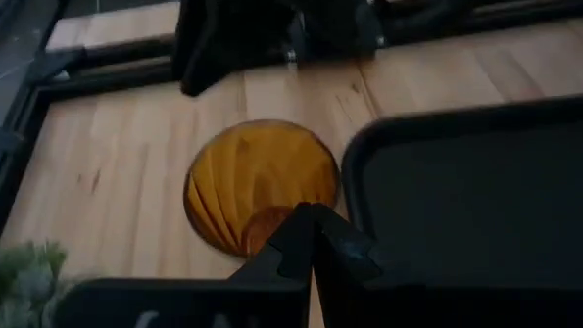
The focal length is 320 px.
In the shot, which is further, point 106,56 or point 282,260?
point 106,56

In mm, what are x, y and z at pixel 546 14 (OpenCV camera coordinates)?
(309, -182, 385)

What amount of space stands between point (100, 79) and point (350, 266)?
15.48 inches

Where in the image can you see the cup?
(261,187)

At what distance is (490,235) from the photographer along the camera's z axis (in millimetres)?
255

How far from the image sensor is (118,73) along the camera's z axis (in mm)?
367

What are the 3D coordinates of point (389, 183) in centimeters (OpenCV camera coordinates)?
(8.9, 1.8, 28.8)

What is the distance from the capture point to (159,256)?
0.838 ft

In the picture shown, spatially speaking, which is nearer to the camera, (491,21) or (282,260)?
(282,260)

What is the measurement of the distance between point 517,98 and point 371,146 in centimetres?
17.1

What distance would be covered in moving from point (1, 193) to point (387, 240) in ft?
1.160

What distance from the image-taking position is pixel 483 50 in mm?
372

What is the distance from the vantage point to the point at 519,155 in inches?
11.67

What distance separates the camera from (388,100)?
343 mm

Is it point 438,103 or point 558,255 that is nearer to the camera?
point 558,255

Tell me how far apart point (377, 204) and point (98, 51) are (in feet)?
1.223

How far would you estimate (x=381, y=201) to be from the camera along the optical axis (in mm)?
278

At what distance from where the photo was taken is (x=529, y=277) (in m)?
0.235
